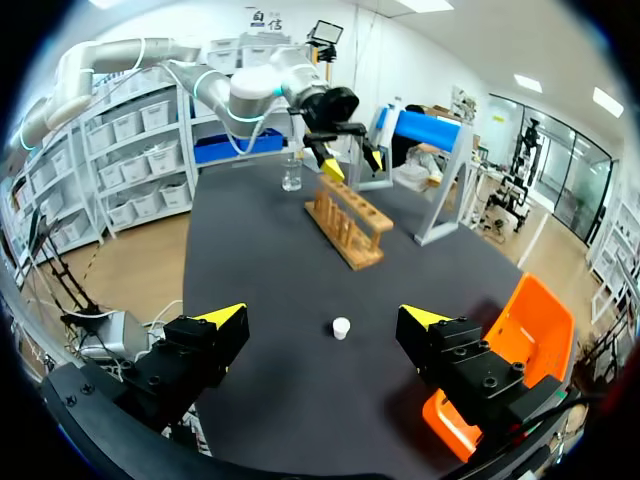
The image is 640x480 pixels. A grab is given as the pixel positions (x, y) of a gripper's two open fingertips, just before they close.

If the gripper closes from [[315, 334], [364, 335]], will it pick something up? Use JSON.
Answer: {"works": true}

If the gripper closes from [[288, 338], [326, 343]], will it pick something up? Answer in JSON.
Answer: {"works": false, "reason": "misses"}

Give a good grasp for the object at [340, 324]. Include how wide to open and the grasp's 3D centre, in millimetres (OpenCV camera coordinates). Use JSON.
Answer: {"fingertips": [[324, 331], [355, 333]], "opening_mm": 41, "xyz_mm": [21, 132, 261]}

